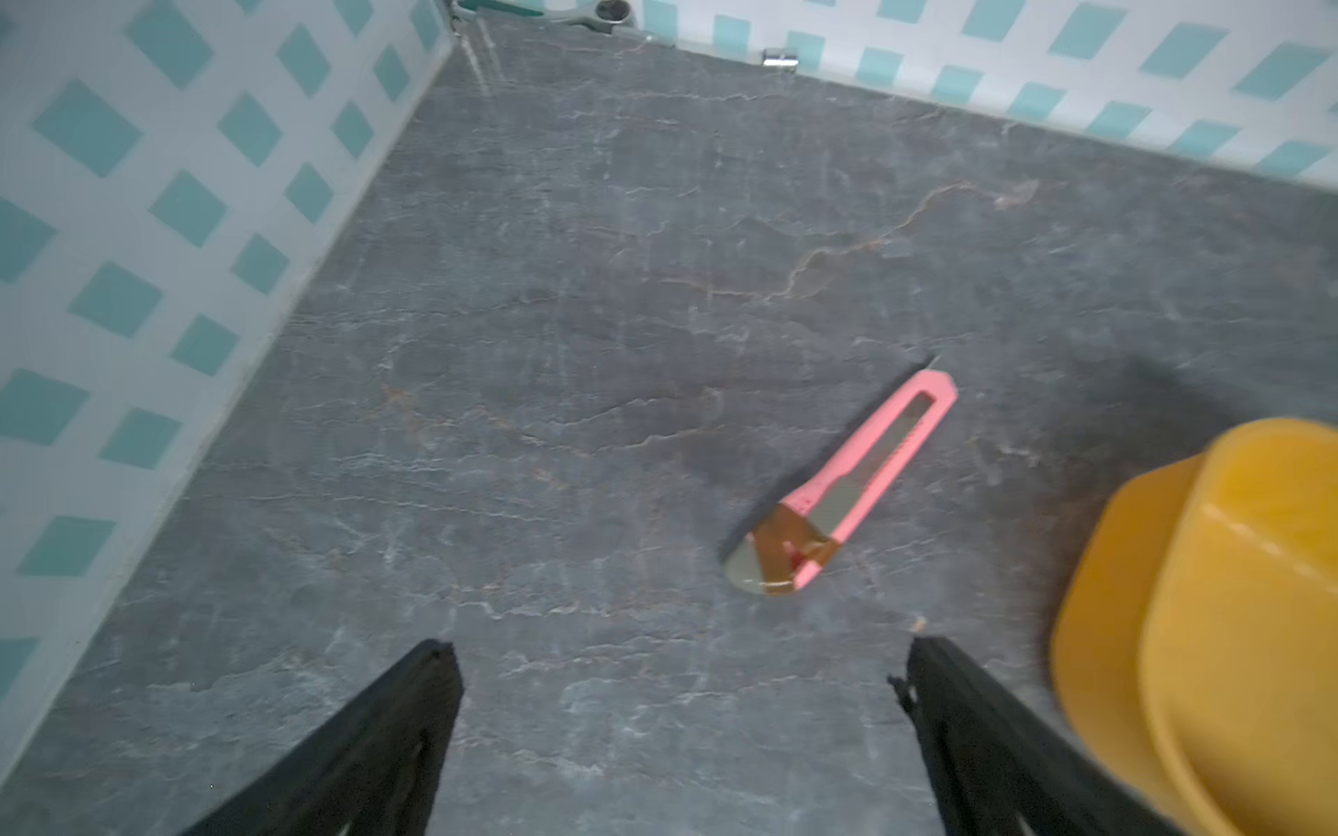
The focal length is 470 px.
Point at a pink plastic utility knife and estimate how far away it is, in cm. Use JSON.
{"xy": [791, 544], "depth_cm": 22.6}
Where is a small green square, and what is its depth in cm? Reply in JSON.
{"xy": [136, 445], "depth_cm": 25.9}
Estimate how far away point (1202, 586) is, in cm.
23.2
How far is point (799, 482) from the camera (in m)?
0.25
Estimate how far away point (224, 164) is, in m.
0.28
